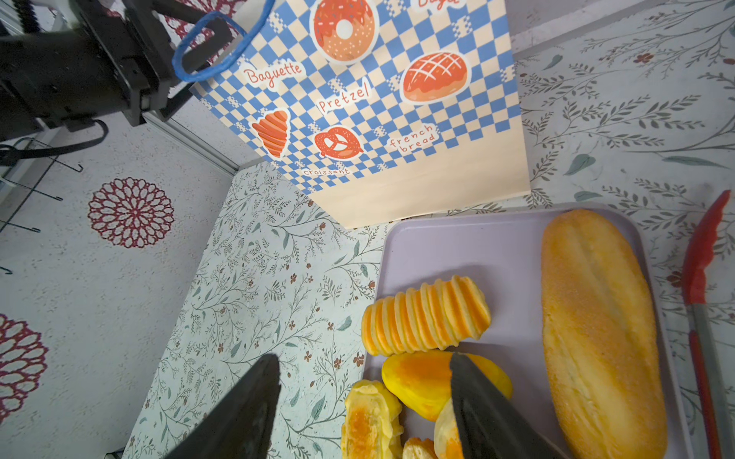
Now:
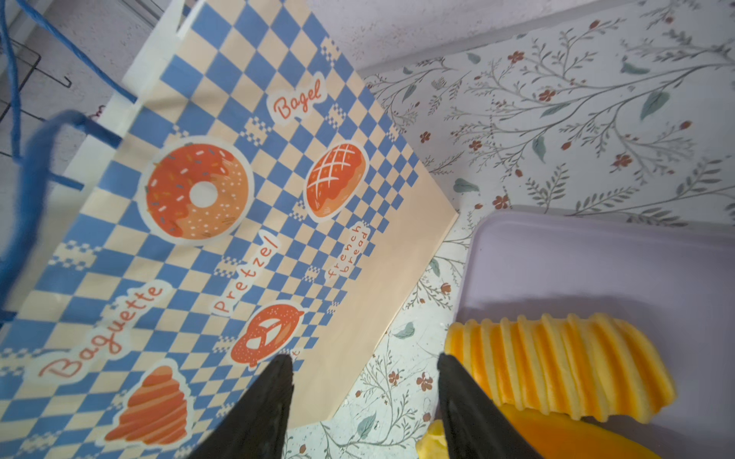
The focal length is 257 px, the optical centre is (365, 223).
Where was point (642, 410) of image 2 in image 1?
[472, 331]
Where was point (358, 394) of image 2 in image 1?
[311, 383]
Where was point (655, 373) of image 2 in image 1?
[476, 303]
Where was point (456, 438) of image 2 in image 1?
on the gripper
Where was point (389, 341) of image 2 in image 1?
[333, 334]
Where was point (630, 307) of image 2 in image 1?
[477, 270]
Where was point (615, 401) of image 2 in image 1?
[456, 326]
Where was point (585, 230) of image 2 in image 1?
[452, 225]
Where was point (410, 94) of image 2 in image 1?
hidden
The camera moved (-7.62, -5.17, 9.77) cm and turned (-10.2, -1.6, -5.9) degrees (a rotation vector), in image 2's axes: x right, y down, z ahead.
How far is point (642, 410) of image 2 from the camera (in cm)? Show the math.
In image 1: (472, 331)
Lens distortion: small, but non-square pixels can throw off triangulation
Depth by eye: about 16.6 cm
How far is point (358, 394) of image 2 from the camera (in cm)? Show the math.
In image 1: (311, 383)
Lens distortion: small, but non-square pixels can throw off triangulation
Depth by eye: about 30.2 cm
